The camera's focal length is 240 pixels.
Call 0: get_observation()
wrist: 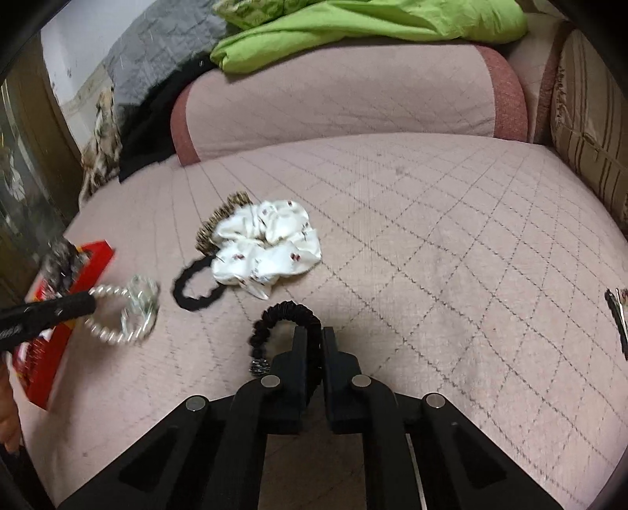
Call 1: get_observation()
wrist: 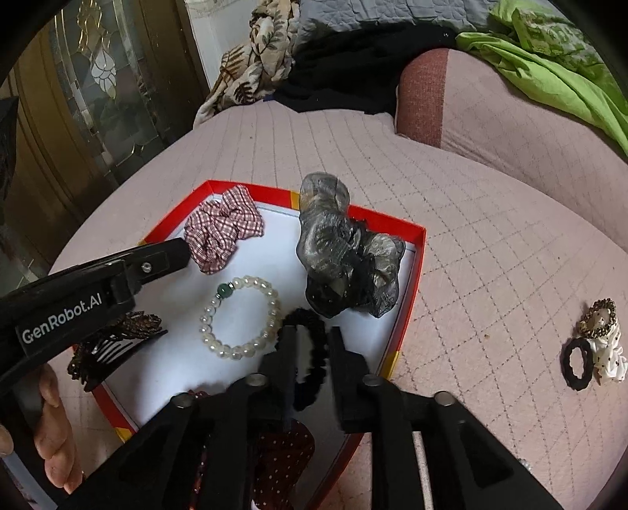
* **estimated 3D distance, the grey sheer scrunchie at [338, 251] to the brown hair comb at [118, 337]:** 0.17 m
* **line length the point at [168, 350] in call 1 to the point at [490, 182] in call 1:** 0.45 m
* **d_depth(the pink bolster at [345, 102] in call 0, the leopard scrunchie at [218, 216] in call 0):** 0.16 m
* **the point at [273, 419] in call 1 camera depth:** 0.06 m
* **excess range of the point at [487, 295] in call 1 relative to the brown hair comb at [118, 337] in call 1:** 0.04 m
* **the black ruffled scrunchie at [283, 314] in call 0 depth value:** 0.14 m
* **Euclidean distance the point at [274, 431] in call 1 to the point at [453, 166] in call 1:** 0.40 m
